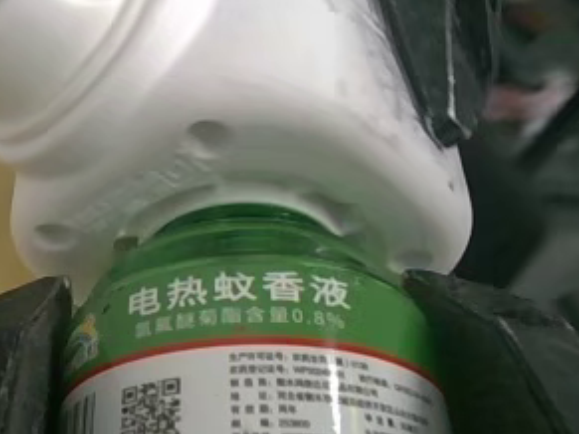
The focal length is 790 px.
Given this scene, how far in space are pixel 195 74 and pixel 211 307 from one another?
26 mm

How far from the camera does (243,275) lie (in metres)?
0.074

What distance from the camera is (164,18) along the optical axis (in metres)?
0.084

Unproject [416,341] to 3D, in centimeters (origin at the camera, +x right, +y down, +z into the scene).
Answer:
(1.2, 1.2, 7.9)

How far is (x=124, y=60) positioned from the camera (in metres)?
0.082

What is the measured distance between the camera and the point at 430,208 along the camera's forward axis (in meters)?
0.097

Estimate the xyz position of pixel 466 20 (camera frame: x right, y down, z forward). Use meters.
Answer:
(0.023, -0.026, 0.108)

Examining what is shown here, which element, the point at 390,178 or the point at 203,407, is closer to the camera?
the point at 203,407

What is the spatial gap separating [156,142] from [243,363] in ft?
0.093

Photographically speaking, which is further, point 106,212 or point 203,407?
point 106,212

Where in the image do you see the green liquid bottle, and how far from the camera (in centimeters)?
[255,425], 6.5 centimeters

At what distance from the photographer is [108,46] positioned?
0.271 ft

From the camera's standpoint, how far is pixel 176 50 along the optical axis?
0.084 metres

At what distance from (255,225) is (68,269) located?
0.033 metres

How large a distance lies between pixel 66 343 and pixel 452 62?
2.24 inches

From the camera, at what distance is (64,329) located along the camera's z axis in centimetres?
8.3

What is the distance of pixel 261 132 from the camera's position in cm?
8.5
